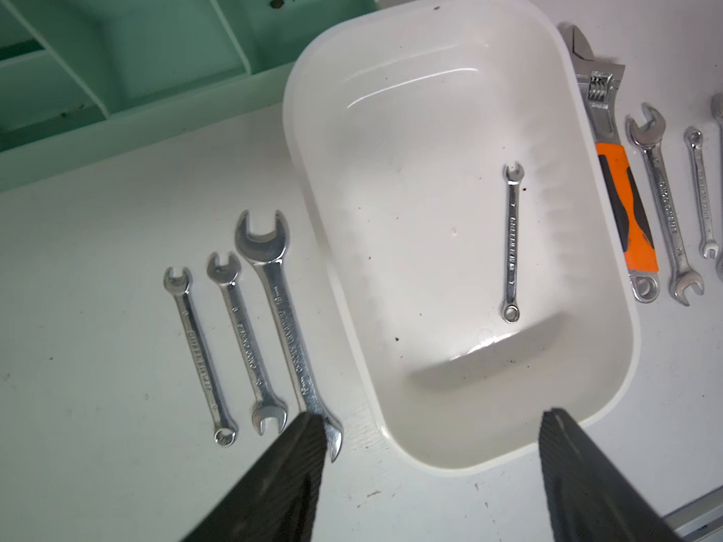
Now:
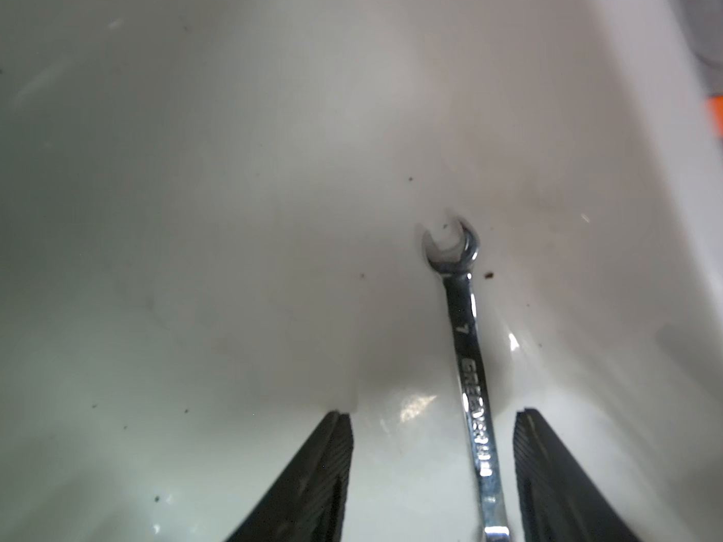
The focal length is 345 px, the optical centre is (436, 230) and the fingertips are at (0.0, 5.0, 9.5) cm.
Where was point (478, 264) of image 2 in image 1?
[522, 183]
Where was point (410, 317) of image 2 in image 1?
[495, 196]
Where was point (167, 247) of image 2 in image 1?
[414, 151]
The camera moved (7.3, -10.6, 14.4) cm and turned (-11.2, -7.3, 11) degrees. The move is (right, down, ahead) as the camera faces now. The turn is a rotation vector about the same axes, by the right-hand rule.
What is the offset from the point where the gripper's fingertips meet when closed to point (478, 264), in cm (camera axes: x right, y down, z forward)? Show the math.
Same point in image 1: (522, 183)
Lens distortion: small
Without the rotation = (522, 183) rotated by (11.2, 7.3, -11) degrees = (558, 86)
Shift in y = 86 - 264 = -178 px
Pixels from centre = 86 - 230 = -144 px
Depth = (focal length × move down - pixels from centre × move ahead) / shift = (345 × (-10.6) - (-144) × 14.4) / (-178) = (-3657 - (-2073.6)) / (-178) = -1583.4 / (-178) = 8.9 cm
Right of the camera = (x - centre x) × depth / focal length = (478 - 436) × 8.9 / 345 = 1.1 cm
Down from the camera = (y - centre y) × depth / focal length = (264 - 230) × 8.9 / 345 = 0.9 cm
From the fingertips = (right, down, depth) - fingertips = (1.1, 0.9, 8.9) - (0.0, 5.0, 9.5) = (1.1, -4.1, -0.6) cm
Between the fingers? no
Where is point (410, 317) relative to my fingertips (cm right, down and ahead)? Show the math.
Same point in image 1: (495, 196)
Lens distortion: small
Without the rotation = (495, 196) rotated by (11.2, 7.3, -11) degrees = (530, 108)
Shift in y = 108 - 317 = -209 px
Pixels from centre = 108 - 230 = -122 px
Depth = (focal length × move down - pixels from centre × move ahead) / shift = (345 × (-10.6) - (-122) × 14.4) / (-209) = (-3657 - (-1756.8)) / (-209) = -1900.2 / (-209) = 9.1 cm
Right of the camera ≈ -0.7 cm
Down from the camera ≈ 2.1 cm
From the fingertips = (right, down, depth) - fingertips = (-0.7, 2.1, 9.1) - (0.0, 5.0, 9.5) = (-0.7, -2.9, -0.4) cm
Between the fingers? no
